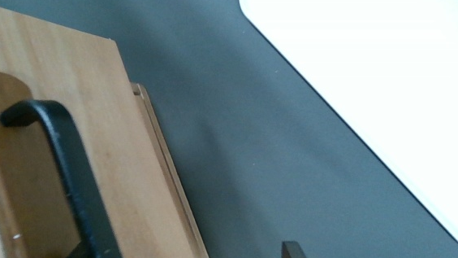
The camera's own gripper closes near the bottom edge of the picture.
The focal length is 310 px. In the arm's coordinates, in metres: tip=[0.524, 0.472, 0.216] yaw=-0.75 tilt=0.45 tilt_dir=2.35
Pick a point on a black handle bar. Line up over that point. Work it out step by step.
Black handle bar: at (73, 180)
Spot straight below the gripper: (186, 247)
Error right in the picture: about -0.022 m
Error up in the picture: about 0.043 m
Picture right, in the arm's axes = (cos(yaw), sin(yaw)) = (cos(-0.75), sin(-0.75)) = (0.732, -0.682)
Picture up, in the arm's axes = (-sin(yaw), cos(yaw)) = (0.682, 0.732)
Move = error right * picture right + error up * picture up = -0.022 * (0.732, -0.682) + 0.043 * (0.682, 0.732) = (0.013, 0.046) m
New position = tip + move = (0.524, 0.472) + (0.013, 0.046) = (0.537, 0.518) m
Length of the move = sqrt(0.013^2 + 0.046^2) = 0.048 m
Lined up before moving (within 0.02 m)? 0.048 >= 0.02, so no
